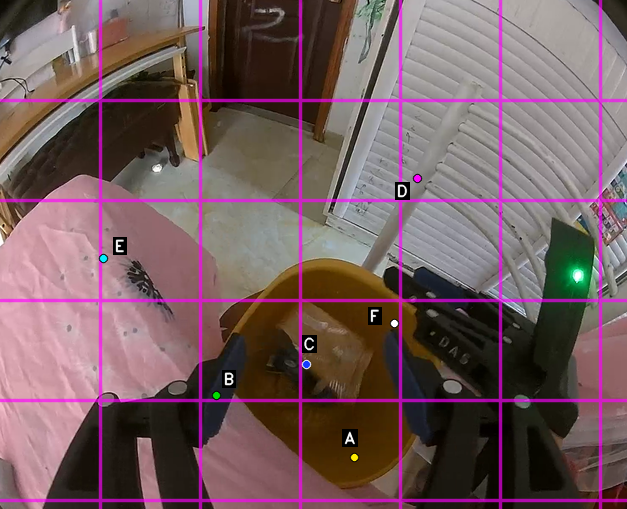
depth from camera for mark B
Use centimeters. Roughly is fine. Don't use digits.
seven centimetres

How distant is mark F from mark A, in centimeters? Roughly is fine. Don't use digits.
seventeen centimetres

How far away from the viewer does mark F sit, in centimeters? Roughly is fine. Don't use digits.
twenty-nine centimetres

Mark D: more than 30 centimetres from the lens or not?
yes

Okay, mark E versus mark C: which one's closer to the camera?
mark E

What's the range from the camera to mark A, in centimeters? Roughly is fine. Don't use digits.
twenty-three centimetres

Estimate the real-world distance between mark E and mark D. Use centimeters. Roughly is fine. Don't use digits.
thirty-nine centimetres

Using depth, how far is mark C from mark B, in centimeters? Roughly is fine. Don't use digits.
thirty centimetres

